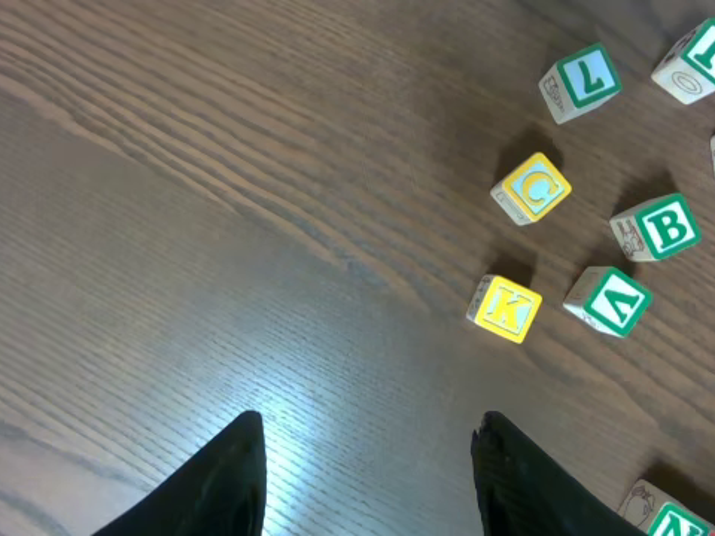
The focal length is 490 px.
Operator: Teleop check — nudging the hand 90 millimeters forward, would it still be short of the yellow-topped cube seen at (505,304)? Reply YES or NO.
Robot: YES
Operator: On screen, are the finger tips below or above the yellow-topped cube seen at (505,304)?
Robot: below
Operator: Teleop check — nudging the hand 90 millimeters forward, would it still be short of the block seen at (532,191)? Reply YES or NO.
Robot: YES
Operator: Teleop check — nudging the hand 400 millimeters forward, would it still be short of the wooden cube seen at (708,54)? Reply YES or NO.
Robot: NO
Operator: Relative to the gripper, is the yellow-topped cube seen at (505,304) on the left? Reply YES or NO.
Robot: NO
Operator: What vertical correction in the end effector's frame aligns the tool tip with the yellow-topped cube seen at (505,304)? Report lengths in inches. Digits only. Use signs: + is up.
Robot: -2.6
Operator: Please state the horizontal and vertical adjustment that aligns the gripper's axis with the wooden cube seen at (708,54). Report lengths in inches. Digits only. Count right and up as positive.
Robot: [+7.6, +2.4]
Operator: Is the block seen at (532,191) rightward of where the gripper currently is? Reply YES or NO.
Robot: YES
